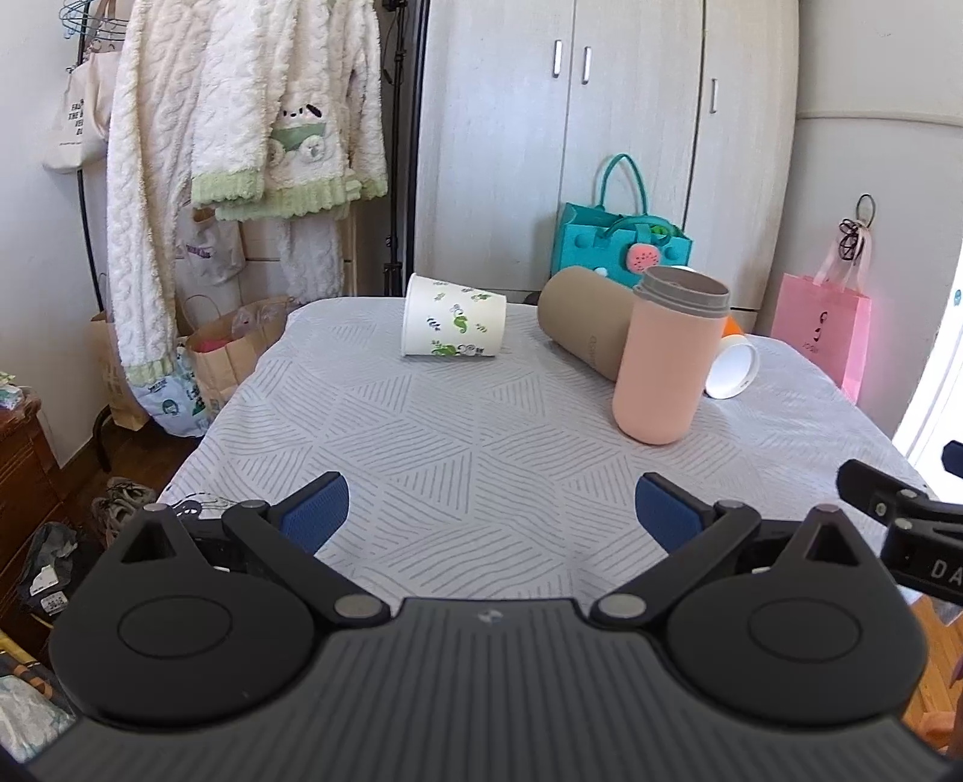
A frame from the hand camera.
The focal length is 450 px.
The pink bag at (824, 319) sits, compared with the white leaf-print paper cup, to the right in the photo.
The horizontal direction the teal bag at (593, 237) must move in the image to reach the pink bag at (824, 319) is right.
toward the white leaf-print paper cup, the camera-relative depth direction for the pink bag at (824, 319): closer
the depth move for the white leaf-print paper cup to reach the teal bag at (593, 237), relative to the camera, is farther
